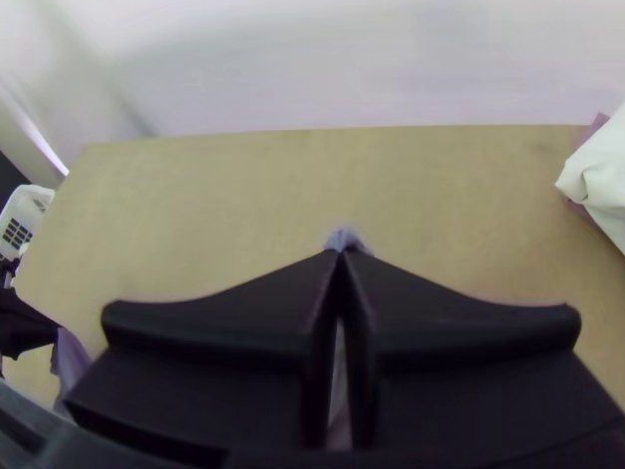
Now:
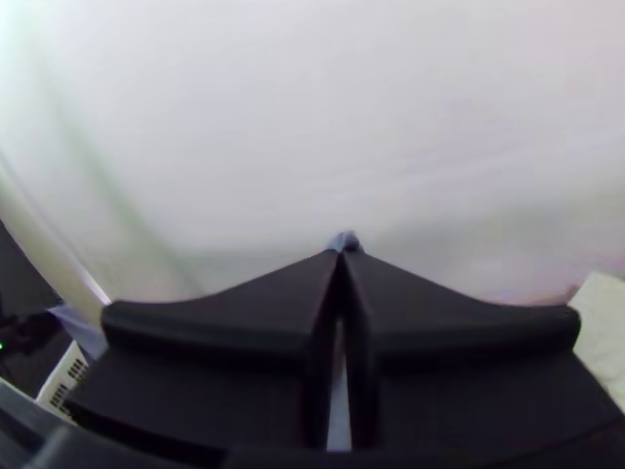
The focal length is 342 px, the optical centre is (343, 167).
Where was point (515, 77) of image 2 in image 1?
out of view
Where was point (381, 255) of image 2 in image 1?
[345, 33]
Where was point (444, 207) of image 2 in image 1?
out of view
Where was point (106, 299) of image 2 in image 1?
[45, 145]
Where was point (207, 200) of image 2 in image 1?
out of view
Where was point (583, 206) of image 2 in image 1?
[615, 18]
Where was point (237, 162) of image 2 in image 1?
out of view
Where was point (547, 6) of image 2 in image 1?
out of view
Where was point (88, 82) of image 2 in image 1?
out of view
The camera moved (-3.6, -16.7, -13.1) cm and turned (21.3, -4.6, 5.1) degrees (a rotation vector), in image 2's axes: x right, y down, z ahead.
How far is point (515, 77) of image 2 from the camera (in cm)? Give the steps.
In image 1: out of view, so can't triangulate
Depth by eye ≈ 38.7 cm
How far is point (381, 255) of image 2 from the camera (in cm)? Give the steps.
In image 1: (345, 33)
Lens distortion: too large to triangulate
Depth by eye ≈ 59.0 cm
